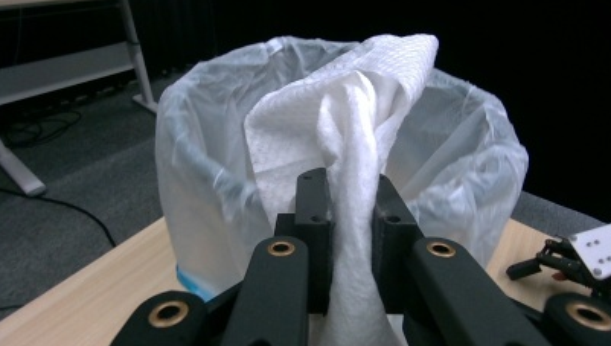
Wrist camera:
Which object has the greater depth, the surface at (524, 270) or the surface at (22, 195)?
surface at (22, 195)
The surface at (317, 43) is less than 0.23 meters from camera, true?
No.
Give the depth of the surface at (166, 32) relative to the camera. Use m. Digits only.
2.27
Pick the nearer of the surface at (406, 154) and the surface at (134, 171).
surface at (406, 154)
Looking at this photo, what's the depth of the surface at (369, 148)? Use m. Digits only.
0.09
